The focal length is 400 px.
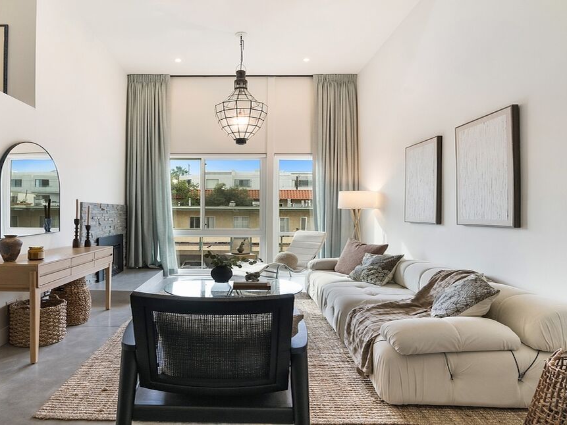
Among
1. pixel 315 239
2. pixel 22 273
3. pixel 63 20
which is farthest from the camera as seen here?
pixel 315 239

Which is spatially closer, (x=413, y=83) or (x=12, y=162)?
(x=12, y=162)

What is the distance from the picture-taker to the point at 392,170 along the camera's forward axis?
5.00 meters

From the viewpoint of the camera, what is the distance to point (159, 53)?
5.17 meters

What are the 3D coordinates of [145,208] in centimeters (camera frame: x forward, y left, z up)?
(587, 210, 5)

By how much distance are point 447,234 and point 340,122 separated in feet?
9.82

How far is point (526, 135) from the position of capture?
2.74 m

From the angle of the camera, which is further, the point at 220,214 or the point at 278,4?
the point at 220,214

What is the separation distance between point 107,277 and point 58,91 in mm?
1908

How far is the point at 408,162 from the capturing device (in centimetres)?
444

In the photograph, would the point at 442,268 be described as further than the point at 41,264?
Yes

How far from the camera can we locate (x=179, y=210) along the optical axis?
243 inches

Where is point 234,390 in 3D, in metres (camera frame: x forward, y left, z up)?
(1.27, 0.16, -0.57)

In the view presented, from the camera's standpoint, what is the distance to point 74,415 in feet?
6.16

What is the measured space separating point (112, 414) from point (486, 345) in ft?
6.34

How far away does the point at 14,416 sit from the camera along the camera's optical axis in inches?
72.1

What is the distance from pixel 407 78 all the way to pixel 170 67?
129 inches

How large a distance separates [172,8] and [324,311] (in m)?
3.39

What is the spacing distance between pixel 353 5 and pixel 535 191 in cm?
260

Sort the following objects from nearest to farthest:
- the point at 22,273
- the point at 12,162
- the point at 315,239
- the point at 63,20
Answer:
1. the point at 22,273
2. the point at 12,162
3. the point at 63,20
4. the point at 315,239

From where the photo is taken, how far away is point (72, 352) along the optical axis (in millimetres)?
2707

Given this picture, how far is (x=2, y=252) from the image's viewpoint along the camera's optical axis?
2.50 meters

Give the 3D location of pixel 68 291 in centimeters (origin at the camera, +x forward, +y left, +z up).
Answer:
(339, 194, -72)
